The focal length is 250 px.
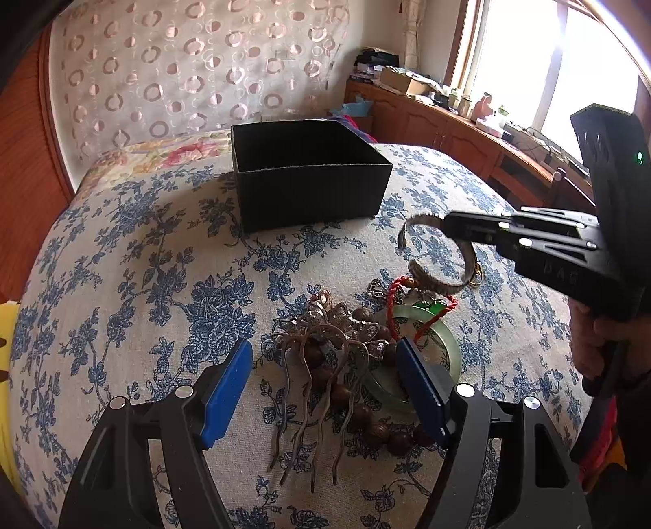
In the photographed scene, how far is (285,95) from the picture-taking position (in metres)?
1.624

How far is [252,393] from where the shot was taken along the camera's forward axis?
122mm

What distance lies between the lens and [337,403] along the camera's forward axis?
0.394 feet

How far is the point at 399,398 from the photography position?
12.3 centimetres

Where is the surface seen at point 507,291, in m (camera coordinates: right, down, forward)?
(0.176, 0.014, 0.196)

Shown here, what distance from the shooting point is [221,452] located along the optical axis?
0.097 m

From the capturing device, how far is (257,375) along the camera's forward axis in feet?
0.422

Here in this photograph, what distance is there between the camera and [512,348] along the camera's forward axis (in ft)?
0.511

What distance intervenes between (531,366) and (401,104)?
5.893ft

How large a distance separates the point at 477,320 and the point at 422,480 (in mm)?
127

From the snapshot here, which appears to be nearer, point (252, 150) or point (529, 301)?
point (529, 301)

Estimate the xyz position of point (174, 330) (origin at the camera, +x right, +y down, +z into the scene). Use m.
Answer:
(-0.096, 0.034, 0.137)

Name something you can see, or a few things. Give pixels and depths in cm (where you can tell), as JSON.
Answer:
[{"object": "blue floral spread", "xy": [143, 285], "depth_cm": 15.3}, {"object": "metal hair comb", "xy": [321, 426], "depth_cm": 11.4}, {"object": "red cord", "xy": [423, 322]}, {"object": "green jade bangle", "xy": [444, 338]}, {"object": "window", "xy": [518, 64]}, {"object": "black open box", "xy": [309, 179], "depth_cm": 17.9}]

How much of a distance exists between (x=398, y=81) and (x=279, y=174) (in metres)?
1.818

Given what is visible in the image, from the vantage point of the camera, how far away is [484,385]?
135 millimetres

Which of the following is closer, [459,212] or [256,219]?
[459,212]

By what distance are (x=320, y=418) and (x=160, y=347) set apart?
0.105m

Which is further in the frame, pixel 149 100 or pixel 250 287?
pixel 149 100
